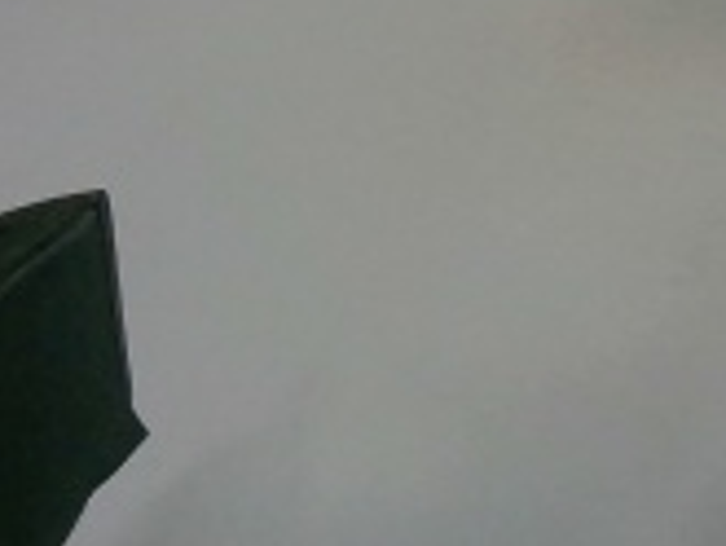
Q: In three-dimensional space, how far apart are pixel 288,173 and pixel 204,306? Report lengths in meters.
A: ~0.050 m
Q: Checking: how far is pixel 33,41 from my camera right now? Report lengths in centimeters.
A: That's 30.8 cm.
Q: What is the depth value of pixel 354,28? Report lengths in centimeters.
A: I'd say 30.9 cm.
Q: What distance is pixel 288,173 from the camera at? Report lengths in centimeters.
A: Maybe 25.6 cm.
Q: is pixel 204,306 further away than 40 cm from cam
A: No.
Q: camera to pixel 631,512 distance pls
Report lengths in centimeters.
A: The camera is 17.7 cm from pixel 631,512.
